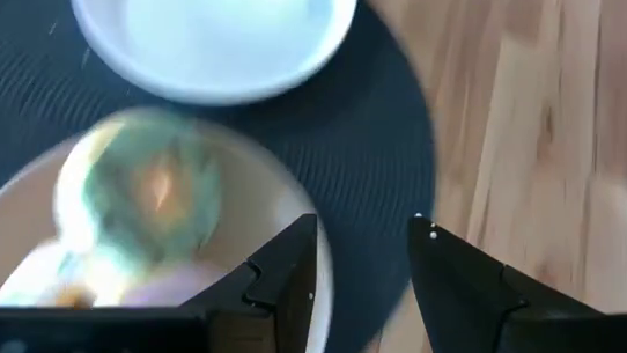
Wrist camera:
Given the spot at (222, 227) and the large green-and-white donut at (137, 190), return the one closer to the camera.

The large green-and-white donut at (137, 190)

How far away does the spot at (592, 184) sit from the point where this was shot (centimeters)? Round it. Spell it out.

Twenty-eight centimetres

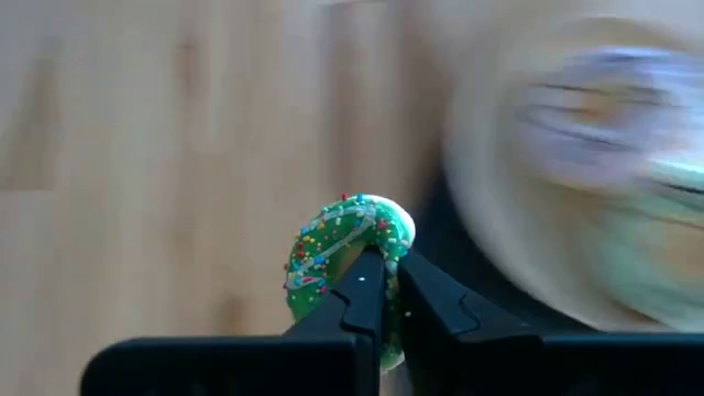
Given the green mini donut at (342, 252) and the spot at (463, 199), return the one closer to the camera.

The green mini donut at (342, 252)

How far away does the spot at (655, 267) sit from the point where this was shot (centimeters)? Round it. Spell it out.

Nineteen centimetres

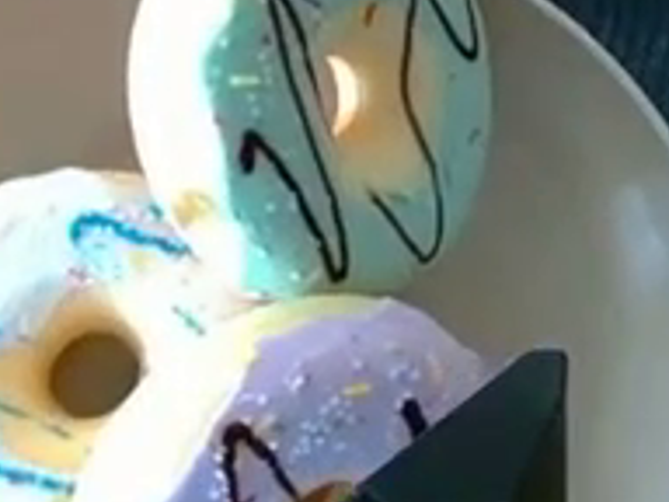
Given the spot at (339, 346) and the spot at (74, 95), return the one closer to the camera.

The spot at (339, 346)

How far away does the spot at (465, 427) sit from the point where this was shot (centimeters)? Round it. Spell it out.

Nine centimetres

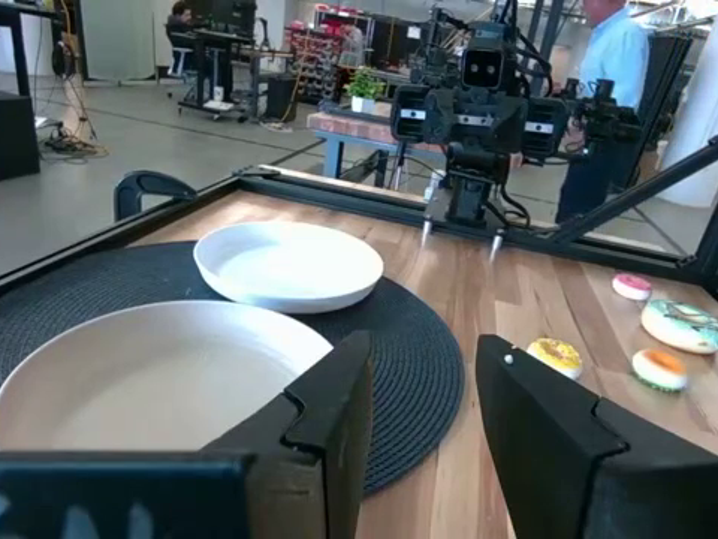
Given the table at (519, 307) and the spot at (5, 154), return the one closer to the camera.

The table at (519, 307)

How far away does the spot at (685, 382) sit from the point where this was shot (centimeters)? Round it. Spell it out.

Forty-one centimetres

